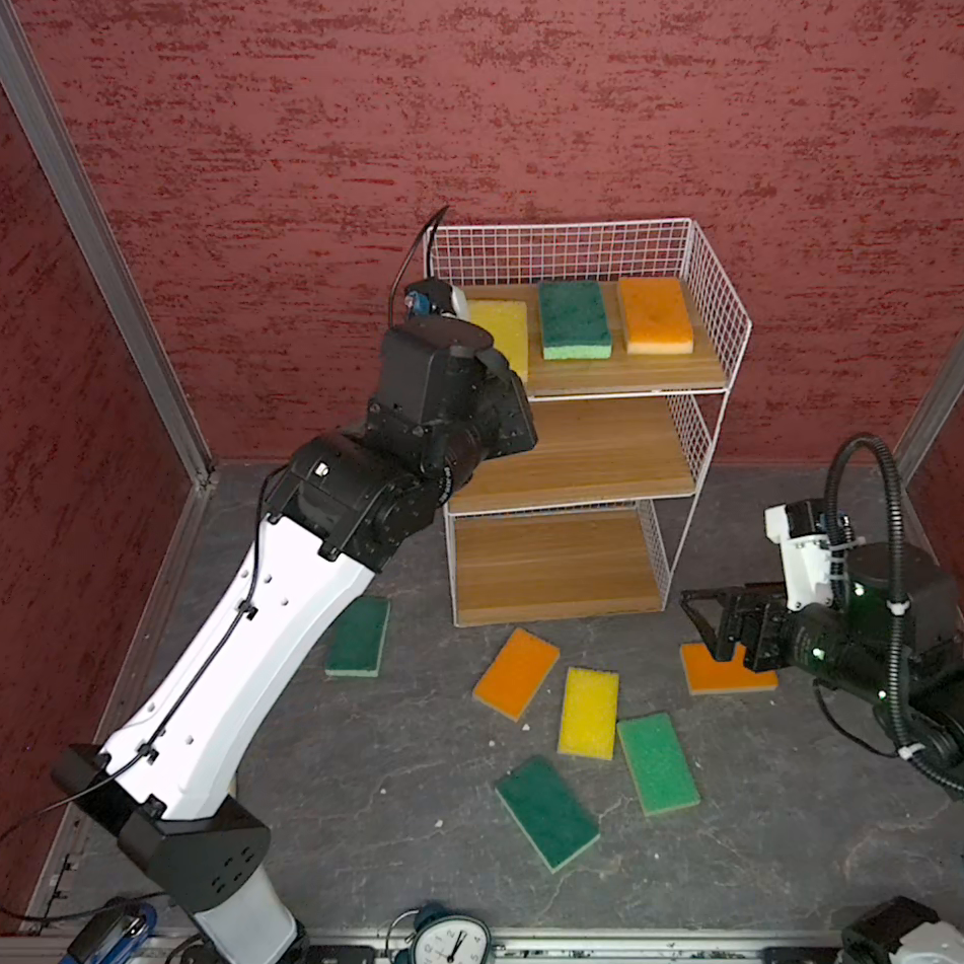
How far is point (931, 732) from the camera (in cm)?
48.4
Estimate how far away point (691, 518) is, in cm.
90.2
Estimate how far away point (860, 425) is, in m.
1.208
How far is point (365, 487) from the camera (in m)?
0.441
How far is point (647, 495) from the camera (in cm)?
85.8
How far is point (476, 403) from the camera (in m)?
0.494
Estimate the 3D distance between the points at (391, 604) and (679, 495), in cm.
44.7
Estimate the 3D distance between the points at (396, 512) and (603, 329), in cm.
40.4
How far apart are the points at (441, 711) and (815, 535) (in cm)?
55.2
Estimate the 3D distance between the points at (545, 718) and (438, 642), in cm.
18.8
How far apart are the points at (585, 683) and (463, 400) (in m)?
0.577
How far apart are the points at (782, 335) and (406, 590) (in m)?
0.663
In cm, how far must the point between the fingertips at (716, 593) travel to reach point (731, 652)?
9.0
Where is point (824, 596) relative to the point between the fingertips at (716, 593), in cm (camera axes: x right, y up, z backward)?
7.5, 0.3, 7.4
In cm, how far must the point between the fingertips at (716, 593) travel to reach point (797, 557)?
10.6
